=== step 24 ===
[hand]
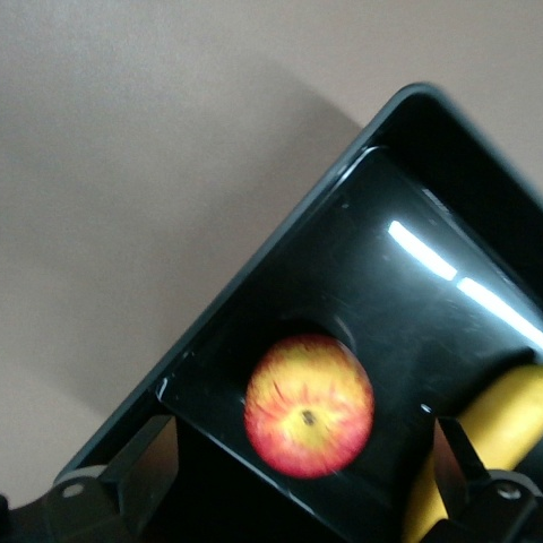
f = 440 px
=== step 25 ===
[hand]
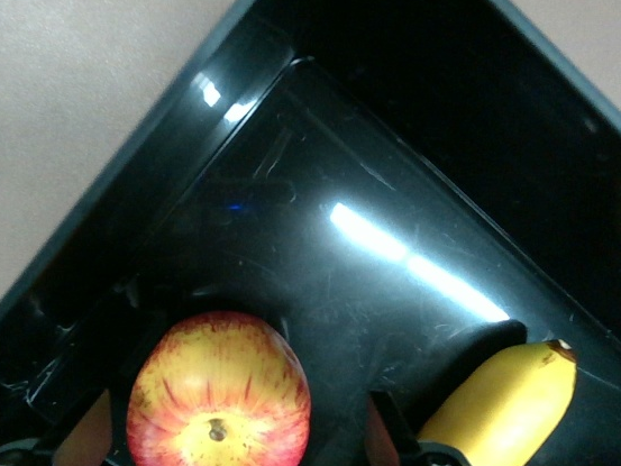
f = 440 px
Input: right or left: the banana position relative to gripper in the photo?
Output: right
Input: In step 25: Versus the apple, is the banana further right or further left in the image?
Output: right
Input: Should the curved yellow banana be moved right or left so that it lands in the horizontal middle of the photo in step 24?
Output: left
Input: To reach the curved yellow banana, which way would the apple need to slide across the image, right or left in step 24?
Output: right
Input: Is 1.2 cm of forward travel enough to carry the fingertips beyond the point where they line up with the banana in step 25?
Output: nope
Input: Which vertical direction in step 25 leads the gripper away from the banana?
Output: up
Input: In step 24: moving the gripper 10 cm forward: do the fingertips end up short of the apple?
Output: nope
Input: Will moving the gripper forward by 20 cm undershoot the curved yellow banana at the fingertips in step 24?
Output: nope
